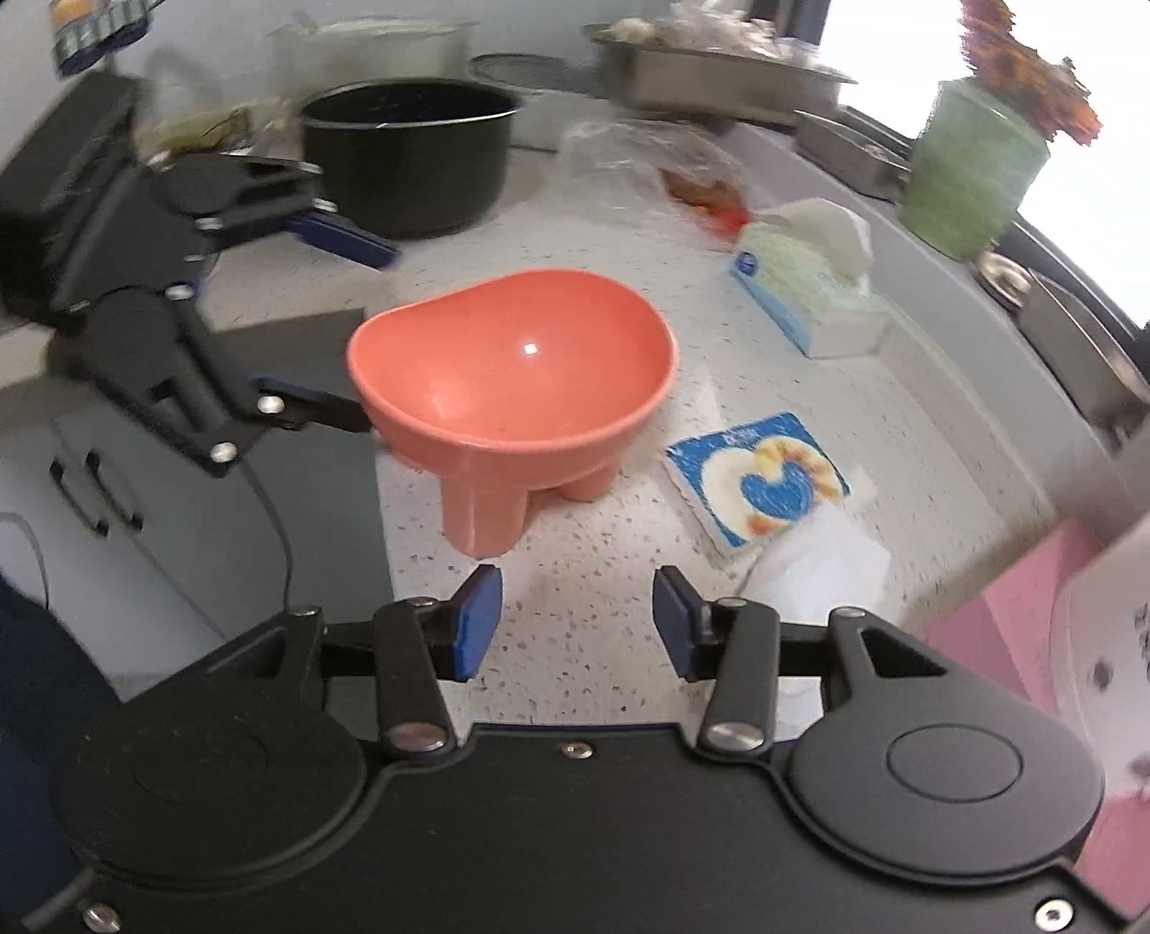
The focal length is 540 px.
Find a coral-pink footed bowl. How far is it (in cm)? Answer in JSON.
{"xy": [514, 367], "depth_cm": 26.7}
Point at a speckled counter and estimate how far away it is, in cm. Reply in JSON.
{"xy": [597, 647], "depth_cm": 21.7}
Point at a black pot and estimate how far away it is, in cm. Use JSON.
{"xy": [410, 159], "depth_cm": 34.6}
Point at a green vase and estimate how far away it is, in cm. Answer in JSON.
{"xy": [964, 173], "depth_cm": 31.1}
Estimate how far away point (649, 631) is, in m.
0.225
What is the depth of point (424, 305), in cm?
24.2
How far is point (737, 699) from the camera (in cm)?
6.2
